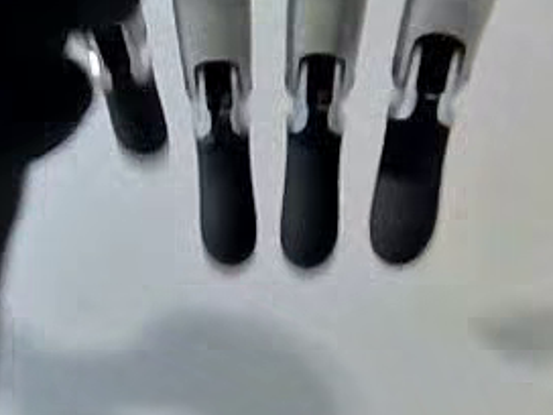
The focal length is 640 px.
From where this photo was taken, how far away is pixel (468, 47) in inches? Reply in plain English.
The distance between the lens and pixel (468, 47) is 4.9 inches.

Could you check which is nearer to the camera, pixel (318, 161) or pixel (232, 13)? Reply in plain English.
Pixel (318, 161) and pixel (232, 13) differ in depth, and the closer of them is pixel (232, 13).

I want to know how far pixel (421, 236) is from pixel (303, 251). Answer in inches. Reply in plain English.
Measured point to point, pixel (421, 236) and pixel (303, 251) are 1.1 inches apart.

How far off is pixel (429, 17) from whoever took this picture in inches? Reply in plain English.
The distance from the camera to pixel (429, 17) comes out to 4.7 inches.

